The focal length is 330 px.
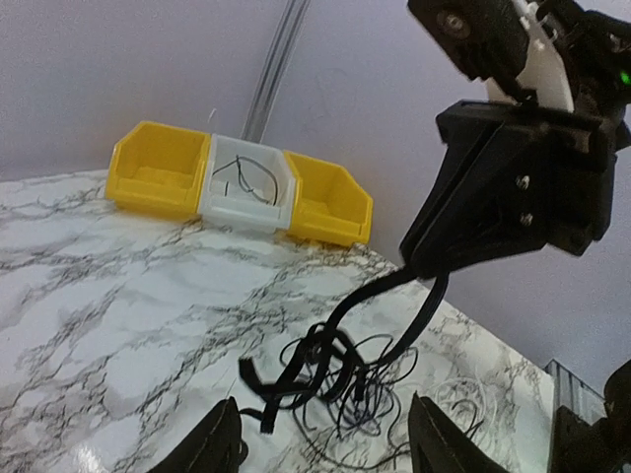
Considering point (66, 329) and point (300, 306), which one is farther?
point (300, 306)

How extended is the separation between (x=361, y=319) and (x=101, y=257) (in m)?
0.289

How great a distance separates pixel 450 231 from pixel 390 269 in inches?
14.44

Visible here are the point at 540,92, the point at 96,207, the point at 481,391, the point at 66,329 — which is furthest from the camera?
the point at 96,207

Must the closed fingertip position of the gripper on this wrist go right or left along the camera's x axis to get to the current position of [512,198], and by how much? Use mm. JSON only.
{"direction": "right", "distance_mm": 88}

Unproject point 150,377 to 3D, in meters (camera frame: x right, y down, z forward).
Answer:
(-0.127, 0.100, 0.211)

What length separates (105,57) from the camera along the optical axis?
36.9 centimetres

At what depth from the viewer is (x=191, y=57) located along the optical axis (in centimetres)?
48.5

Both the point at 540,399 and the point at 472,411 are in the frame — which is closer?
the point at 472,411

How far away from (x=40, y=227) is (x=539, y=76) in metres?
0.453

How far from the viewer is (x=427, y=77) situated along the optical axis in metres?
0.467

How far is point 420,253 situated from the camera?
0.136m

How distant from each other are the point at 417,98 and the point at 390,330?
0.362 m

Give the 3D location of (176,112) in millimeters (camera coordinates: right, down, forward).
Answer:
(-260, -234, 529)

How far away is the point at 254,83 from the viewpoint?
0.627 meters

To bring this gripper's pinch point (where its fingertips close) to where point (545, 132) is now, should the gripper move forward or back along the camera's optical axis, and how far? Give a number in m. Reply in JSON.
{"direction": "forward", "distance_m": 0.025}

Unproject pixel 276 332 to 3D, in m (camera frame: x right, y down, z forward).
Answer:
(-0.042, 0.084, 0.303)

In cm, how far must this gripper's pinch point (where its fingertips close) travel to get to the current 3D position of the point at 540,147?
13.6

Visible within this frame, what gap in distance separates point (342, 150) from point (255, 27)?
0.300 metres

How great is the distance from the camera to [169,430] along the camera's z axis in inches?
7.21

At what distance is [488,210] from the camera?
0.152 meters

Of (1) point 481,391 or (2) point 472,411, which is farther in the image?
(1) point 481,391

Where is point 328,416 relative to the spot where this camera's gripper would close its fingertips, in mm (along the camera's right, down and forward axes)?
(5, 84, 148)

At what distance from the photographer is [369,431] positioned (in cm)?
23.9

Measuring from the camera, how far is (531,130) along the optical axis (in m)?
0.119

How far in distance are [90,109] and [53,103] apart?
6.3 cm

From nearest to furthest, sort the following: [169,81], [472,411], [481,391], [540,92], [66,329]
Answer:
[540,92] → [66,329] → [472,411] → [481,391] → [169,81]
